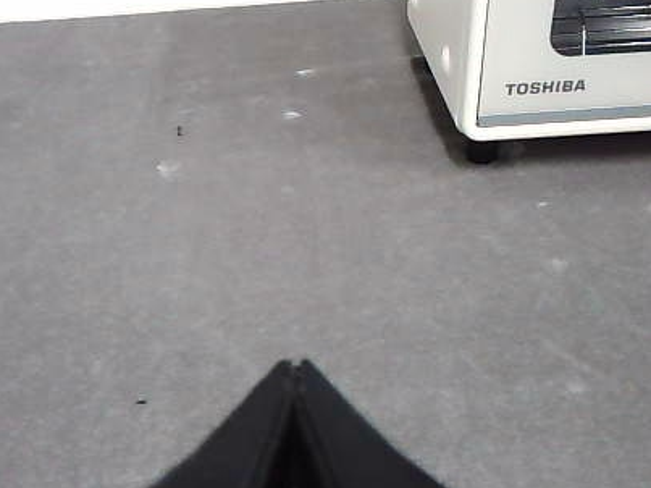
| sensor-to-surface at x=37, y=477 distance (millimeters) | 255 |
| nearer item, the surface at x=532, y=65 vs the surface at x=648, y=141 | surface at x=532, y=65 |
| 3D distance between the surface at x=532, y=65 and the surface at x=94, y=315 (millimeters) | 249 |
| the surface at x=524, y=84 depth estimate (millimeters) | 387 |
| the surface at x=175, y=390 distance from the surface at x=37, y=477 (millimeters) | 58 |
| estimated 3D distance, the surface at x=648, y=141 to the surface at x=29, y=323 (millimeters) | 355 |
